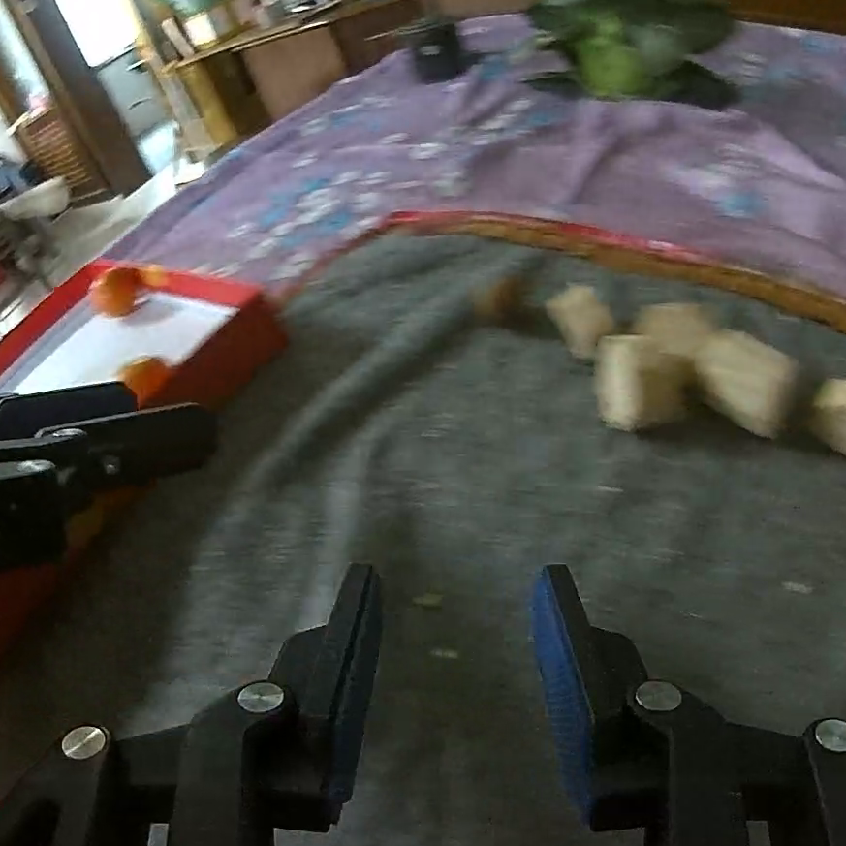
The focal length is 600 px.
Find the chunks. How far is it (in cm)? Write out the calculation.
Location: (646, 380)
Endpoints: (643, 335), (643, 431)
Apparent size = 431 − 335 = 96 px
Physical size ≈ 3.1 cm
Depth = focal length × physical size ÷ apparent size = 600 × 3.1 ÷ 96 = 19.4 cm
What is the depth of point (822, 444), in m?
0.171
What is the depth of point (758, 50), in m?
0.412
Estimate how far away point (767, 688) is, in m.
0.133
